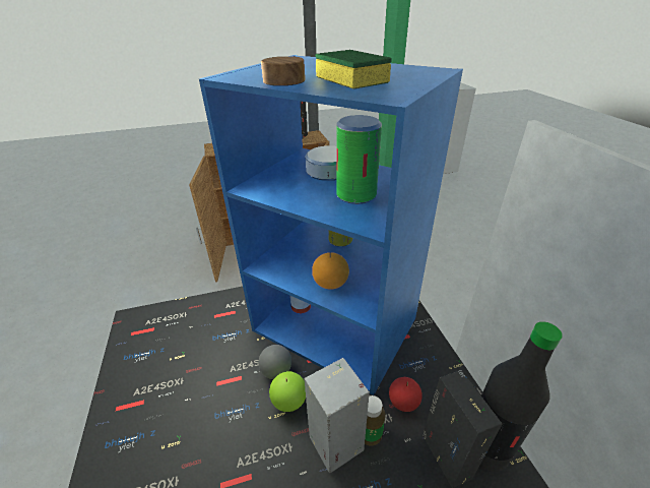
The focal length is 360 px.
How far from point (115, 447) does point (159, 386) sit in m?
0.121

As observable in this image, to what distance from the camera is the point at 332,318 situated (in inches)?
33.08

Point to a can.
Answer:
[322,163]

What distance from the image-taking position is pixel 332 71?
1.520 ft

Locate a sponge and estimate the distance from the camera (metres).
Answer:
[353, 68], 0.428 metres

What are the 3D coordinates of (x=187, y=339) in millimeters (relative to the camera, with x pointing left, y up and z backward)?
(314, -217, -811)

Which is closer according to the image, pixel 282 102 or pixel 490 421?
pixel 490 421

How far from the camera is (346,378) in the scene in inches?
20.52

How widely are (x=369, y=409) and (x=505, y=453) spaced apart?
0.214m

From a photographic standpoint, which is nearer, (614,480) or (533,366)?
(533,366)

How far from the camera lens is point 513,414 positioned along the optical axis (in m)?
0.485

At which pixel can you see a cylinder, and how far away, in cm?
[282,70], 45.1 cm

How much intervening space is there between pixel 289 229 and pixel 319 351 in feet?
0.914

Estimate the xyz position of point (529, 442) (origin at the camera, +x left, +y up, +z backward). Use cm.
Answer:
(-64.7, -62.7, -112.2)

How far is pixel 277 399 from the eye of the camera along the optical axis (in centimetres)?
63.6

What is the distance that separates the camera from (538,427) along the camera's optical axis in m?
1.070

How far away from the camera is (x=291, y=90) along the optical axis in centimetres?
44.0

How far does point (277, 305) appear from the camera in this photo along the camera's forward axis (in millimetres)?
875

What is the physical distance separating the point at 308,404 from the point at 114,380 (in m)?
0.443

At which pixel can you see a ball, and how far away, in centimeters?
(274, 361), 68.8 centimeters
